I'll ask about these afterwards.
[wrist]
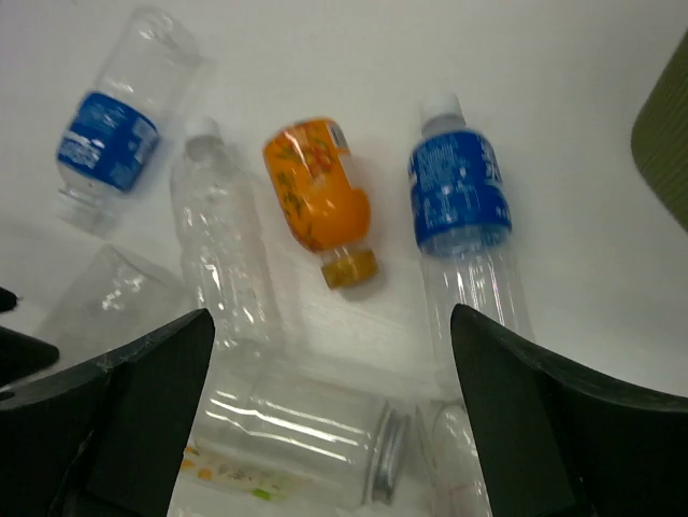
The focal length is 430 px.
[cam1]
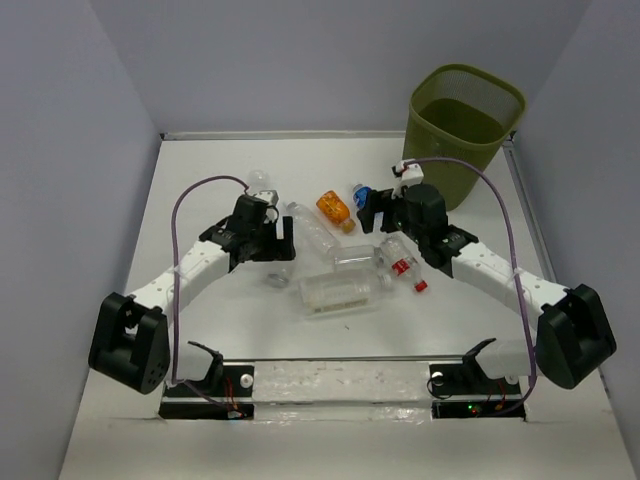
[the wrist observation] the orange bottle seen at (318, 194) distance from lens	29 cm
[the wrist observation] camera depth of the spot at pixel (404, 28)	39 cm
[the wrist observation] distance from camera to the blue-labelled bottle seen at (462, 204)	26 cm
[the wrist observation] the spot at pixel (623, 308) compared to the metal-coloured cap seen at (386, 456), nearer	the metal-coloured cap seen at (386, 456)
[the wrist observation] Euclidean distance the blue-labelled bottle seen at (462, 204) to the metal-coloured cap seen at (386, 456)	15 cm
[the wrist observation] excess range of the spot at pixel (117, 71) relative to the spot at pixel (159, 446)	33 cm
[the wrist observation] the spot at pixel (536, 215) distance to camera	31 cm
